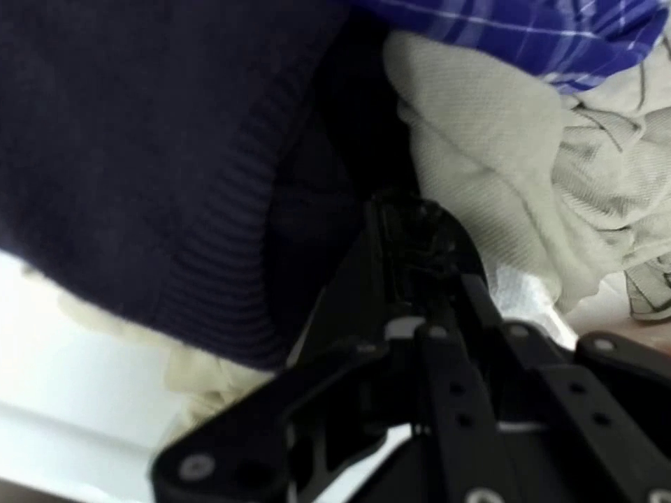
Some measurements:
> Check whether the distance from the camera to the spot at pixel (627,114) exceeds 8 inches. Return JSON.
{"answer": true}
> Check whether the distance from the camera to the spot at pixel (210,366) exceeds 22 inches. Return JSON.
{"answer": false}
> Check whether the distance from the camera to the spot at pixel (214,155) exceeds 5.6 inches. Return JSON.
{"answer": true}
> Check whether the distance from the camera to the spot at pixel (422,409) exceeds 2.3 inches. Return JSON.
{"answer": true}
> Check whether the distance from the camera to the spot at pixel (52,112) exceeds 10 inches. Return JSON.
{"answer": false}
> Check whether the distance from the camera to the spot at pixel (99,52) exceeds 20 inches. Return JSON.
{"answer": false}
